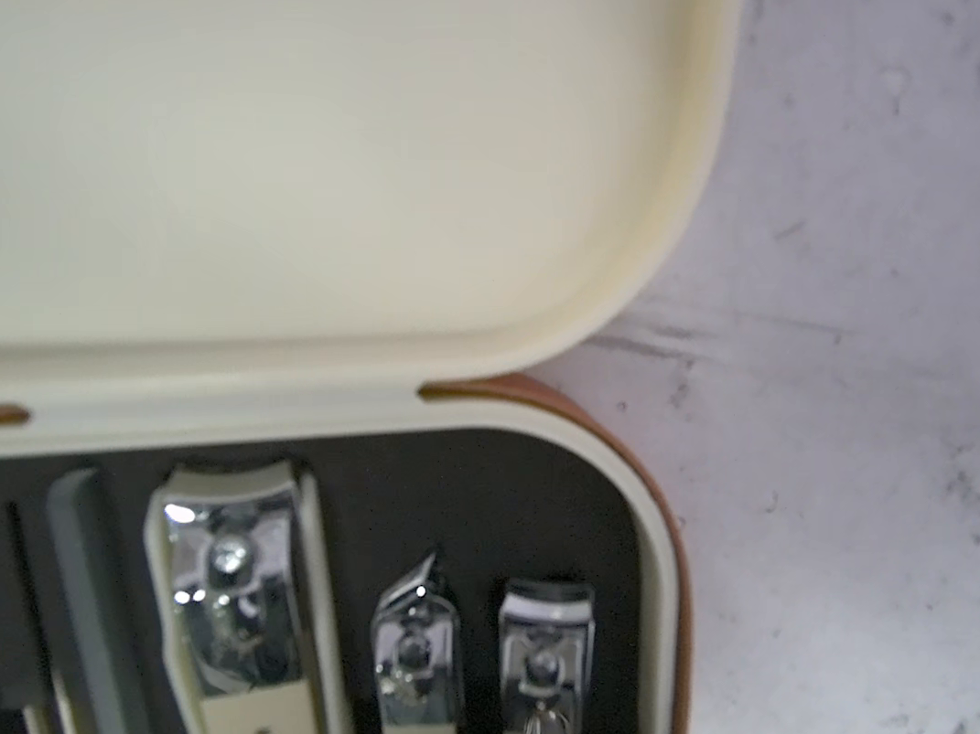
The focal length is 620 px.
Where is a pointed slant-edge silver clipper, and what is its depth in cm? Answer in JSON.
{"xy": [414, 667], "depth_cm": 8.3}
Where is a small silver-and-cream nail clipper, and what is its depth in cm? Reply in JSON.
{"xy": [535, 706], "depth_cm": 8.6}
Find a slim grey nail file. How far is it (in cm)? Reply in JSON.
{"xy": [96, 658], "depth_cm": 7.7}
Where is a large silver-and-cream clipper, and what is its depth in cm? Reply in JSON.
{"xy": [249, 658], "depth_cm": 7.7}
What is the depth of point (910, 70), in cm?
8.9
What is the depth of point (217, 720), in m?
0.08
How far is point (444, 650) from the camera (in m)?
0.08
